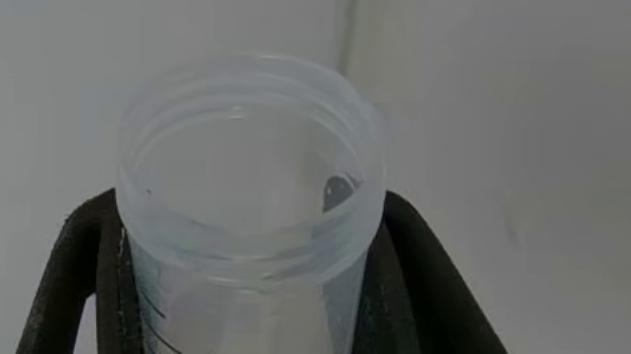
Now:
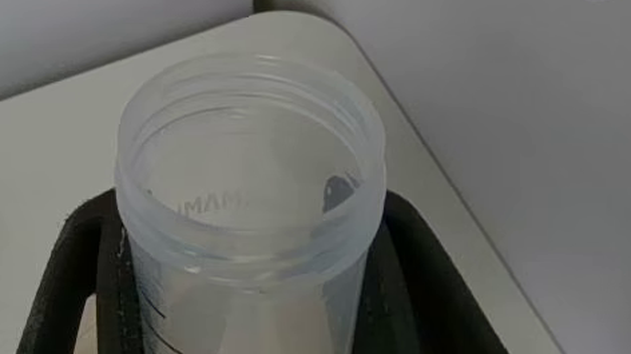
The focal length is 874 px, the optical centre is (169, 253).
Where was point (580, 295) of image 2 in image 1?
out of view
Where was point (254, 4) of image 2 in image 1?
out of view
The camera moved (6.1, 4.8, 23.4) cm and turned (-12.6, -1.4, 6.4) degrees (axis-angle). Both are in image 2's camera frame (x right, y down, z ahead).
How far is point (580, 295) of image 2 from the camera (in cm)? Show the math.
Match in image 1: out of view, so can't triangulate
Depth by eye ≈ 21.6 cm
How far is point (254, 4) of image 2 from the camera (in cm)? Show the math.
Match in image 1: out of view, so can't triangulate
Depth by eye ≈ 34.0 cm
